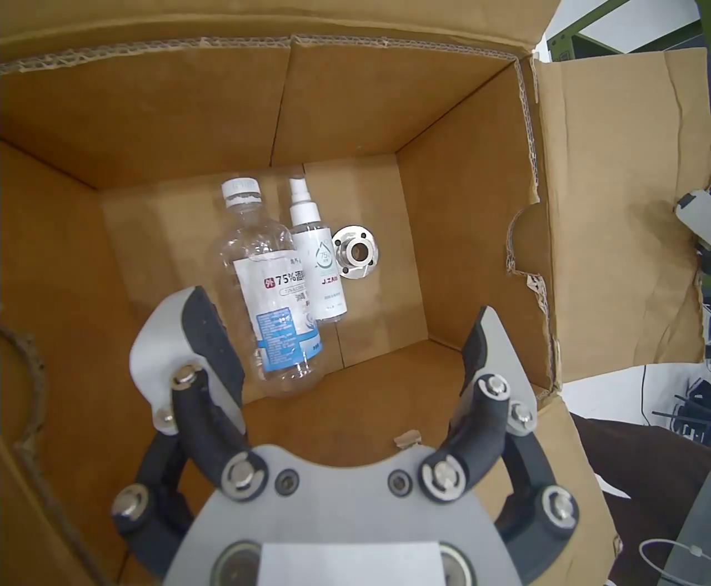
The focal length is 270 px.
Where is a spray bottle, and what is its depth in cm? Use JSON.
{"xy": [319, 260], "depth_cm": 23.8}
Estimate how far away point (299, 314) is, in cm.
21.6
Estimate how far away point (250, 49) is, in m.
0.11
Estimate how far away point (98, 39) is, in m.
0.09
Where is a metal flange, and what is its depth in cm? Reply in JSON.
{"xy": [356, 252], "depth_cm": 27.4}
